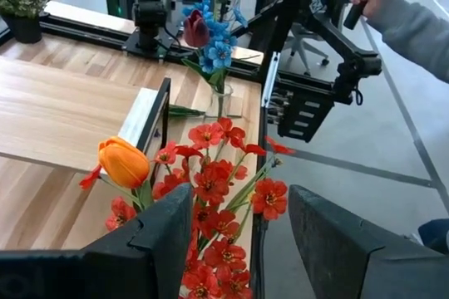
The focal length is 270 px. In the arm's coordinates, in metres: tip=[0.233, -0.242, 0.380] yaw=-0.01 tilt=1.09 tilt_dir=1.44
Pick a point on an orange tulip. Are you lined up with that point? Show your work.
Orange tulip: pixel (124, 162)
Going straight down, the gripper lands at: (194, 285)
Gap right in the image ≈ -0.066 m
Gap up in the image ≈ 0.071 m
Image right, in the arm's axes = (cos(yaw), sin(yaw)) = (cos(-0.01), sin(-0.01)) = (1.000, -0.010)
Image up, in the arm's axes = (-sin(yaw), cos(yaw)) = (0.010, 1.000)
Move = gap right × image right + gap up × image up = -0.066 × (1.000, -0.010) + 0.071 × (0.010, 1.000) = (-0.065, 0.072) m
Target = tip + move = (0.233, -0.242) + (-0.065, 0.072) = (0.168, -0.170) m
Distance to move = √((-0.065)² + 0.072²) = 0.097 m
Lined up (within 0.02 m)? 0.097 ≥ 0.02, so no
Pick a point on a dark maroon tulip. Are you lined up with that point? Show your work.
Dark maroon tulip: pixel (196, 36)
Going straight down, the gripper lands at: (194, 285)
Gap right in the image ≈ -0.023 m
Gap up in the image ≈ 0.318 m
Image right, in the arm's axes = (cos(yaw), sin(yaw)) = (cos(-0.01), sin(-0.01)) = (1.000, -0.010)
Image up, in the arm's axes = (-sin(yaw), cos(yaw)) = (0.010, 1.000)
Move = gap right × image right + gap up × image up = -0.023 × (1.000, -0.010) + 0.318 × (0.010, 1.000) = (-0.020, 0.318) m
Target = tip + move = (0.233, -0.242) + (-0.020, 0.318) = (0.213, 0.076) m
Distance to move = √((-0.020)² + 0.318²) = 0.319 m
Lined up (within 0.02 m)? 0.319 ≥ 0.02, so no
